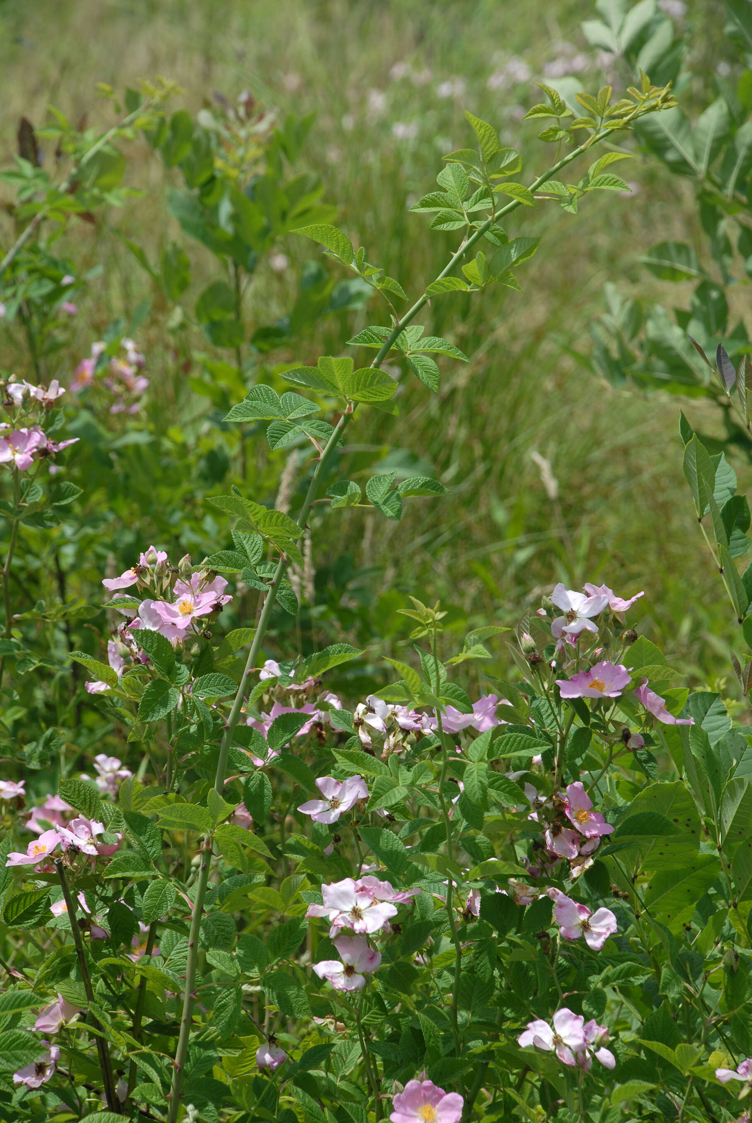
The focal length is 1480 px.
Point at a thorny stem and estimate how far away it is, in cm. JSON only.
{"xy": [449, 856], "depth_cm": 109.4}
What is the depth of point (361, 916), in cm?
106.5
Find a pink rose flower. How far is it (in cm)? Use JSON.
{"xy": [352, 908], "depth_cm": 106.9}
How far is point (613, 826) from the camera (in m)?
1.11
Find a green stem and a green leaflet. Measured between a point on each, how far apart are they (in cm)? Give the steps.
Green stem: at (481, 234), depth ≈ 114.3 cm
Green leaflet: at (680, 889), depth ≈ 114.7 cm
Offset in the image plane ≈ 53.2 cm
Depth offset = 114.7 - 114.3 = 0.4 cm
Distance = √(offset in the image plane² + depth offset²) = √(53.2² + 0.4²) = 53.2 cm
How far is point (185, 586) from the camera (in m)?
1.18
